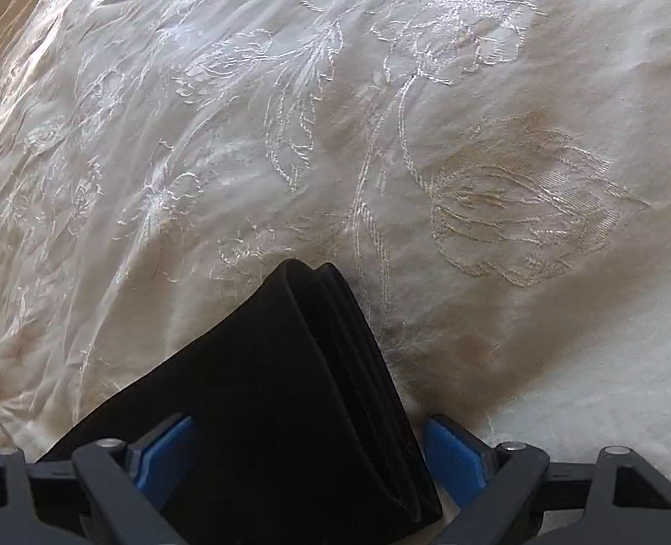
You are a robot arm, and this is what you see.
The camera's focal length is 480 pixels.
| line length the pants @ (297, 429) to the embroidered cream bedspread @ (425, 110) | 11.3 centimetres. |
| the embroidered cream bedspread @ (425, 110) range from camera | 15.8 centimetres. |
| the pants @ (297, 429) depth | 12.5 centimetres. |
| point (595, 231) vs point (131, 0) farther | Point (131, 0). |
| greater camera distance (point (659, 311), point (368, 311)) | Point (368, 311). |
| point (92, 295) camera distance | 23.9 centimetres. |
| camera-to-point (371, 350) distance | 13.4 centimetres. |
